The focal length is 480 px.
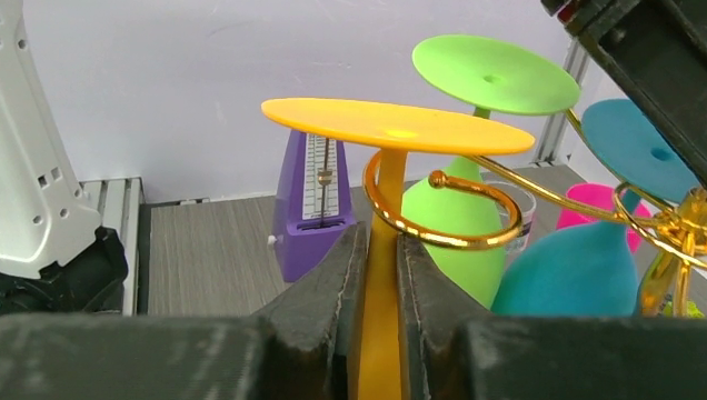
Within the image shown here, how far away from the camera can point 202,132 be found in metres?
0.716

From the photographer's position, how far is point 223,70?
67.2cm

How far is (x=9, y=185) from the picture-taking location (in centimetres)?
32.1

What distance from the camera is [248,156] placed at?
2.490ft

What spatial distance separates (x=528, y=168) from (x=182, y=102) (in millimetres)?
583

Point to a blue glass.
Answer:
(573, 268)

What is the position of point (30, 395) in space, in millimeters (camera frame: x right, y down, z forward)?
(-21, 13, 33)

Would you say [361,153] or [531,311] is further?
[361,153]

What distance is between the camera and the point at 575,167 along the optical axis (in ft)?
2.870

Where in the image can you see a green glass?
(464, 267)

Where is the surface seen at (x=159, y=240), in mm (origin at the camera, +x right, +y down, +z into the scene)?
(-241, 50, 621)

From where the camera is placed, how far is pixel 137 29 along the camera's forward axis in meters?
0.613

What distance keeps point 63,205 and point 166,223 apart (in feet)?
0.982

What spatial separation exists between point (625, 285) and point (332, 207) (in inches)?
14.45

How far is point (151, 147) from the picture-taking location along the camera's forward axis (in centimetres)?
70.8

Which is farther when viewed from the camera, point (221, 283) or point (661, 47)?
point (221, 283)

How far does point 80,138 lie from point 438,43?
23.84 inches

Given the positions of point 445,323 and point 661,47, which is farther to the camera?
point 661,47

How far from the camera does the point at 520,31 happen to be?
2.516 feet
